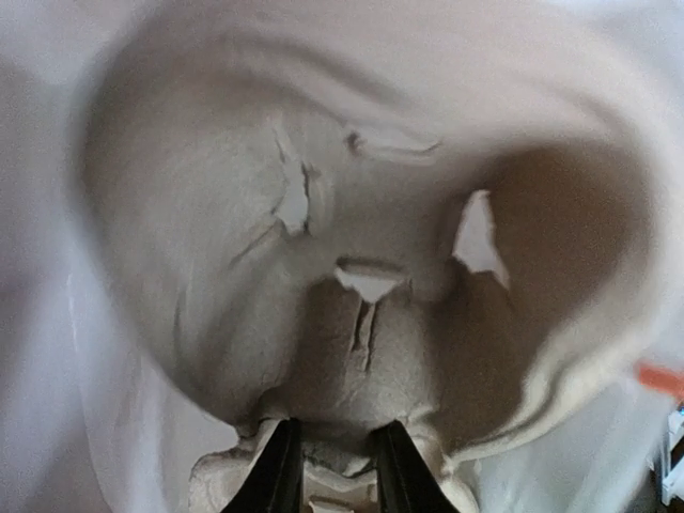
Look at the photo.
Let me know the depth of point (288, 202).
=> 5.5 inches
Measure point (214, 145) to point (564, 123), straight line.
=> 5.8 inches
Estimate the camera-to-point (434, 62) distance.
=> 4.8 inches
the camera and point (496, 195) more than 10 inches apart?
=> no
